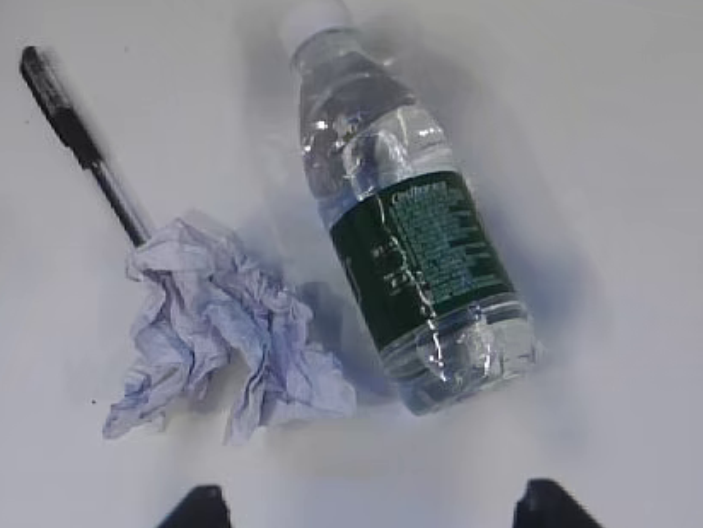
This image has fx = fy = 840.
Input: If I flick the pen at [50, 94] sideways toward whichever left-or-right border of the image is closest, does it go left or right?
Output: Left.
Input: Horizontally speaking, is the white cap at [314, 14] between the bottle at [447, 320] and the right edge of the image?
Output: No.
Input: If the pen at [50, 94] and the white cap at [314, 14] swapped places, on which side of the pen at [50, 94] would the white cap at [314, 14] then be in the image, right or left?
Output: Left.
